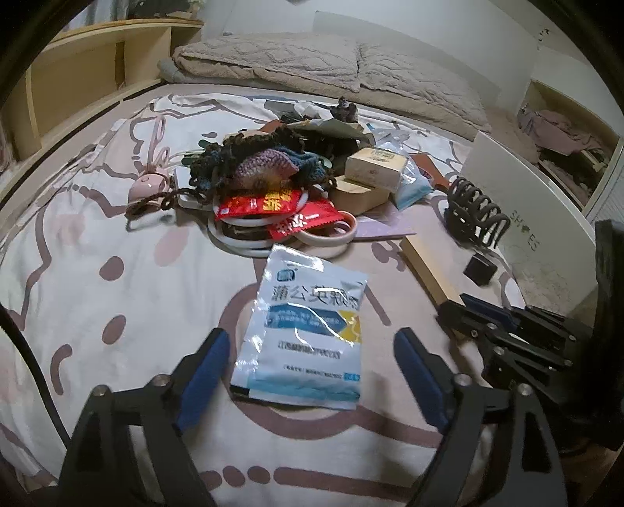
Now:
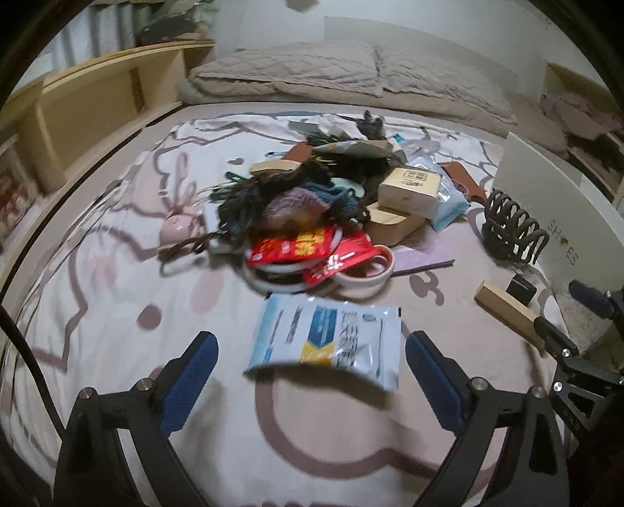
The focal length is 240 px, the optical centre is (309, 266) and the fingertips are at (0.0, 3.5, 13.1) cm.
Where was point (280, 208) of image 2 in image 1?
[252, 166]
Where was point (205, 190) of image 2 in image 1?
[178, 155]
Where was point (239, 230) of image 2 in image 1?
[209, 186]
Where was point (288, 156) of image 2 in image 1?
[261, 129]
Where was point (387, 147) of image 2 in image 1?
[358, 128]
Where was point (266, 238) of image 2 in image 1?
[235, 196]
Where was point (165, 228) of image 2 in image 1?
[136, 185]
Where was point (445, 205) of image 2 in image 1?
[409, 186]
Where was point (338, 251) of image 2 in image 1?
[304, 211]
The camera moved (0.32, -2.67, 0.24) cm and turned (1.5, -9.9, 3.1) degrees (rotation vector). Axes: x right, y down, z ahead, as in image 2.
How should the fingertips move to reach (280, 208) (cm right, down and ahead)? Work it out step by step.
In image 1: (252, 166)
Lens distortion: too large to triangulate
Estimated depth ≈ 17.2 cm
Right of the camera = (x - centre x) × depth / focal length = (280 - 309) × 17.2 / 240 = -2.1 cm
Down from the camera = (y - centre y) × depth / focal length = (208 - 266) × 17.2 / 240 = -4.2 cm
Offset = (right, down, depth) - fingertips = (-2.1, -4.2, 17.2) - (0.0, 3.5, 13.1) = (-2.1, -7.7, 4.1) cm
Would closing now pinch that exact spot? no
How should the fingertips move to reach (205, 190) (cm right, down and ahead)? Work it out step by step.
In image 1: (178, 155)
Lens distortion: too large to triangulate
Estimated depth ≈ 25.0 cm
Right of the camera ≈ -12.0 cm
Down from the camera ≈ -8.9 cm
Offset = (right, down, depth) - fingertips = (-12.0, -8.9, 25.0) - (0.0, 3.5, 13.1) = (-12.0, -12.4, 11.9) cm
Would closing now pinch that exact spot? no
